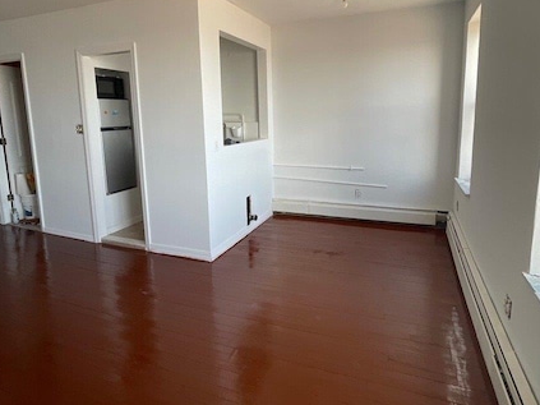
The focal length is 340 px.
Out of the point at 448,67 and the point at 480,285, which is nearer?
the point at 480,285

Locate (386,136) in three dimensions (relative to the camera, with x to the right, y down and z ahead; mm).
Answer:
(1428, -828, 4075)

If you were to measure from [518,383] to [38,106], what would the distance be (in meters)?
4.76

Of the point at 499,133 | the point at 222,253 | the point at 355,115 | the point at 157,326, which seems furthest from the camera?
the point at 355,115

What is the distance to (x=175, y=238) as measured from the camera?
3501 mm

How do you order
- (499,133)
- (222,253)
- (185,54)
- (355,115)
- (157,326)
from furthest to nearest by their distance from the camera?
(355,115) > (222,253) > (185,54) > (157,326) > (499,133)

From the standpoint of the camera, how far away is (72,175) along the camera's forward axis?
391 cm

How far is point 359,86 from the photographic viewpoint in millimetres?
4051

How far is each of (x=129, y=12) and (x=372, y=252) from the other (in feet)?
10.9

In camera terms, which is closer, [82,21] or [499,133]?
[499,133]

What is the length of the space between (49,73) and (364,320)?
3994 millimetres

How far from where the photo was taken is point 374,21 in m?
3.79

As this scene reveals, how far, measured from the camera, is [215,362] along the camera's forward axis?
2048 millimetres

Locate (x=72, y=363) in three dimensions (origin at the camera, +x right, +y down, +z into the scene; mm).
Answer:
(-1131, 908, 2081)

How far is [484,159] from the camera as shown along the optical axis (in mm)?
2307

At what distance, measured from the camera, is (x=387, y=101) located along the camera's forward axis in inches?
156

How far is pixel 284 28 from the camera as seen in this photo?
13.9 feet

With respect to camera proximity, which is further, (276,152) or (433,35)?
(276,152)

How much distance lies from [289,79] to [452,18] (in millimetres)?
1981

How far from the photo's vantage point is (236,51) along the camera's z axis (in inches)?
178

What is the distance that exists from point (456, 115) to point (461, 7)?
3.80ft

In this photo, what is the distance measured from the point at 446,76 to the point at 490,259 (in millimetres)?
2444

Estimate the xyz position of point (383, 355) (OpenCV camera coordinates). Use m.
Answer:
(0.66, 0.87, 2.05)
